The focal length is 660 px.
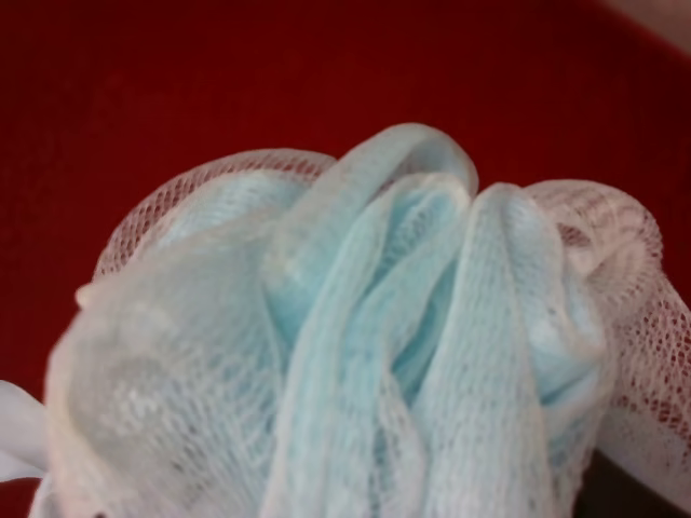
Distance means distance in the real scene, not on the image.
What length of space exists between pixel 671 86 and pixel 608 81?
2.0 centimetres

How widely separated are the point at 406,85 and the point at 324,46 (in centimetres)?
3.0

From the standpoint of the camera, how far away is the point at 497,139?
21.6 cm

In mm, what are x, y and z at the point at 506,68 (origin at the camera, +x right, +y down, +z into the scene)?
(52, -63, 217)

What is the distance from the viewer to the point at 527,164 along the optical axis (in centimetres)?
21.6

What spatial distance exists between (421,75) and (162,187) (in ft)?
0.302

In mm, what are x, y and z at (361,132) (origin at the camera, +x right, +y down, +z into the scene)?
(4, -42, 217)

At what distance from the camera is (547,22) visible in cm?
21.7

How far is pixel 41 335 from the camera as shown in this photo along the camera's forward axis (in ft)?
0.712

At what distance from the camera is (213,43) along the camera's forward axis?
21.8 centimetres

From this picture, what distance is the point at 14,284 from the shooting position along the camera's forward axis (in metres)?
0.217

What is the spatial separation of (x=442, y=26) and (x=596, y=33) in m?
0.050

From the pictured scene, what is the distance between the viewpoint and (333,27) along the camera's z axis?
217 millimetres

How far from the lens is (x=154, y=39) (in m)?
0.218
